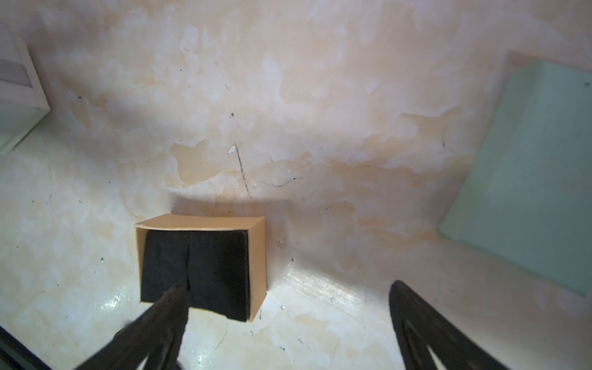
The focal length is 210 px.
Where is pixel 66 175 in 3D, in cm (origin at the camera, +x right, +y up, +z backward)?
(-19.0, 0.1, -17.8)

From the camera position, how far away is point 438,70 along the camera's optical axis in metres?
0.110

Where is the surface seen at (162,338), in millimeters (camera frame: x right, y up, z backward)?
(-44, -53, -73)

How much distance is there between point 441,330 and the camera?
70 mm

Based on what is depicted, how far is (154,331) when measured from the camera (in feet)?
0.225

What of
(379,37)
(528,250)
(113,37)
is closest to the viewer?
(528,250)

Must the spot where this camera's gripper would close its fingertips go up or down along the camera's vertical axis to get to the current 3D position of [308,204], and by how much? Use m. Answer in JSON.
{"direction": "up", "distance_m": 0.035}

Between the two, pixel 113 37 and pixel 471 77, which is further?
pixel 113 37

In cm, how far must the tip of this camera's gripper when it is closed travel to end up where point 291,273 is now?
3.9

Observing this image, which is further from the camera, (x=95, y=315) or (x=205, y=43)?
(x=95, y=315)

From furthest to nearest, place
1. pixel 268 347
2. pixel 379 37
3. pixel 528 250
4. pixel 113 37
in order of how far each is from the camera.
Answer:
1. pixel 113 37
2. pixel 268 347
3. pixel 379 37
4. pixel 528 250

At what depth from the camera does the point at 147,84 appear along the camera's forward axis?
155 millimetres

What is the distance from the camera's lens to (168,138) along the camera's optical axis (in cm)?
15.2

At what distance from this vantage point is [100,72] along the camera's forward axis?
0.165 metres

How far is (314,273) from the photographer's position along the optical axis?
0.425ft

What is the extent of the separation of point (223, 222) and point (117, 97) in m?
0.131

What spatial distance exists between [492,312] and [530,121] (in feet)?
0.296

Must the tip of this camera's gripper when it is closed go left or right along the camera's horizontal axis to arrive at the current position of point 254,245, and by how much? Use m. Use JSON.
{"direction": "left", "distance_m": 0.020}

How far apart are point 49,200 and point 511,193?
32.3cm

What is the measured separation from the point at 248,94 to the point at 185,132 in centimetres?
5.3

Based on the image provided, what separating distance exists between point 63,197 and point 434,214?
0.929 feet

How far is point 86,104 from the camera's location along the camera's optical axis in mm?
170

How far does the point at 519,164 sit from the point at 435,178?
0.031 metres

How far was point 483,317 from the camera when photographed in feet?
0.357

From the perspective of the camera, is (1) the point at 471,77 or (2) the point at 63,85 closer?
(1) the point at 471,77

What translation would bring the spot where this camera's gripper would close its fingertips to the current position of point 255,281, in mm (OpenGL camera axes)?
(-19, -3, -21)

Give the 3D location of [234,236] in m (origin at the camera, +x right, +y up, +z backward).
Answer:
(-0.029, -0.029, -0.112)
